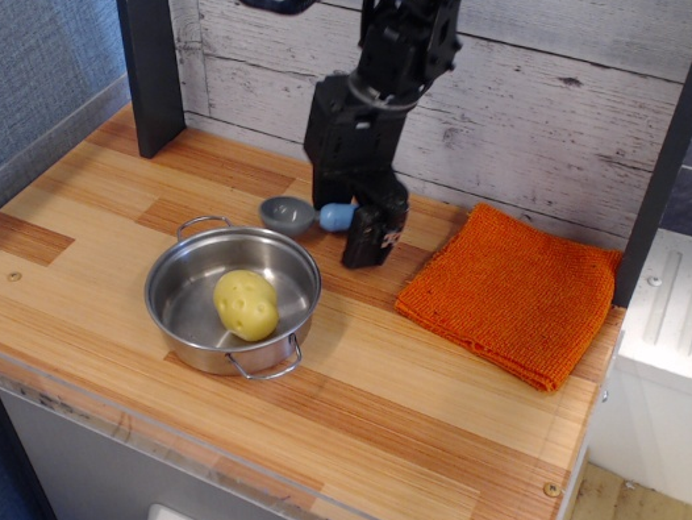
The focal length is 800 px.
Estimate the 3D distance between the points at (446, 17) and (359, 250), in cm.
14.0
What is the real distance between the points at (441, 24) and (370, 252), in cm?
14.6
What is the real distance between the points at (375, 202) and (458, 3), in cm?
11.5
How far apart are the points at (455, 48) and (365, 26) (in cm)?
5.1
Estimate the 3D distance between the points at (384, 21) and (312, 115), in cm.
6.4
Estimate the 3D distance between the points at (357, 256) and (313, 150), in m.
0.068
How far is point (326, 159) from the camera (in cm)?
44.0
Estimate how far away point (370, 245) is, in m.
0.482
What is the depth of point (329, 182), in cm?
51.3
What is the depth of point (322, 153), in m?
0.438
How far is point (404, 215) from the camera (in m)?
0.459
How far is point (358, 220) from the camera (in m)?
0.458
